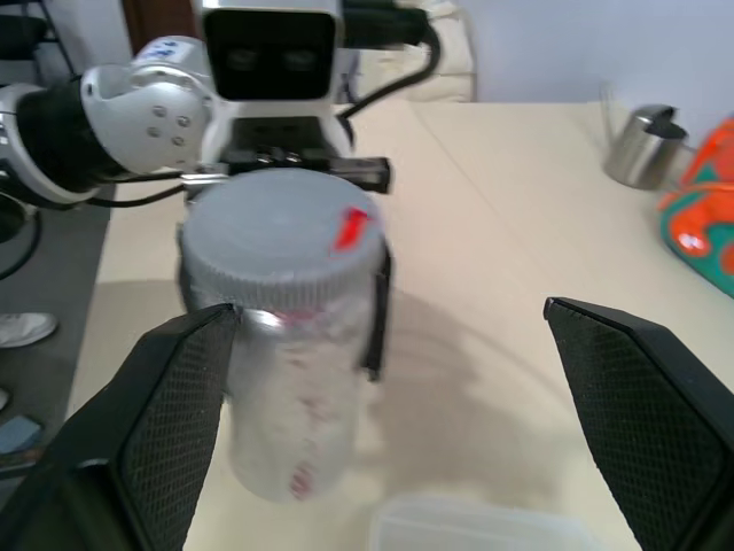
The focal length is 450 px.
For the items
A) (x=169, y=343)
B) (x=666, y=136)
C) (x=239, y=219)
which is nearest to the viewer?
(x=169, y=343)

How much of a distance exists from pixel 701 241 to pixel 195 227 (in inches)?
19.85

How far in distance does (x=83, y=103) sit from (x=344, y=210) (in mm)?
190

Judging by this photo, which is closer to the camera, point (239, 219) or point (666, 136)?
point (239, 219)

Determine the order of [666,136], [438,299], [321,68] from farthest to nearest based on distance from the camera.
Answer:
[666,136], [438,299], [321,68]

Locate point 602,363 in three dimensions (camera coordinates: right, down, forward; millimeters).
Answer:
(45, 17, 82)

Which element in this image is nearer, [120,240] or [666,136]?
[120,240]

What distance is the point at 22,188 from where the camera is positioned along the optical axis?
24.8 cm

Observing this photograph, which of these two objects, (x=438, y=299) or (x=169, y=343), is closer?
(x=169, y=343)

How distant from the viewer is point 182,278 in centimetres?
11.6

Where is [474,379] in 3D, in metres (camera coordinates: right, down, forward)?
(0.085, 0.079, 0.330)

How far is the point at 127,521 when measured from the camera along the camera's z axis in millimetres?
57

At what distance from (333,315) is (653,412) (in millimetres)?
67

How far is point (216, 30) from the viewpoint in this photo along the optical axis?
140mm

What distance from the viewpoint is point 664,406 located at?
6.6cm

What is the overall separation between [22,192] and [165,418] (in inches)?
9.91

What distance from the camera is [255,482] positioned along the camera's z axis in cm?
15.0

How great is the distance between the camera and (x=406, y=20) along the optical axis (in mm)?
164

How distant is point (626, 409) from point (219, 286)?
0.273 feet

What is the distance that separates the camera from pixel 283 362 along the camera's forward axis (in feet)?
0.371

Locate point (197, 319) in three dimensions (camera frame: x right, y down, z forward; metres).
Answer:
(-0.030, 0.009, 0.085)

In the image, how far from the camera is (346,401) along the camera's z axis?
0.135 metres

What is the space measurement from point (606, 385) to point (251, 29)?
13.7 cm
